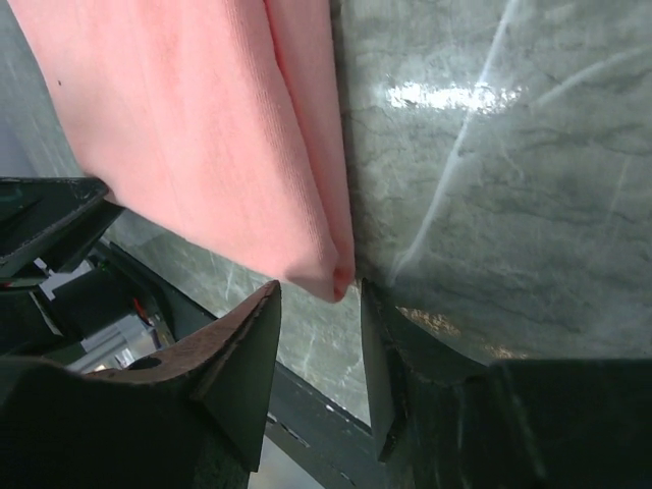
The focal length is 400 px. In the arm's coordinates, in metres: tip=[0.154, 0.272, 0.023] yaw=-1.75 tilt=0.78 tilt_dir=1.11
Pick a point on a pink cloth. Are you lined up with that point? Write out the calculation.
Pink cloth: at (198, 106)
Going straight down, the gripper lands at: (319, 291)
Offset right in the image: about -0.049 m
Offset up in the image: about 0.059 m
Image right, in the arm's axes = (cos(yaw), sin(yaw)) = (cos(-1.75), sin(-1.75)) = (-0.178, -0.984)
Image up, in the arm's axes = (-sin(yaw), cos(yaw)) = (0.984, -0.178)
Move = offset right * image right + offset up * image up = -0.049 * (-0.178, -0.984) + 0.059 * (0.984, -0.178) = (0.067, 0.038) m
Goal = tip + move = (0.154, 0.272) + (0.067, 0.038) = (0.221, 0.310) m
Length of the move = sqrt(0.067^2 + 0.038^2) = 0.077 m
Lined up (within 0.02 m)? 0.077 >= 0.02, so no
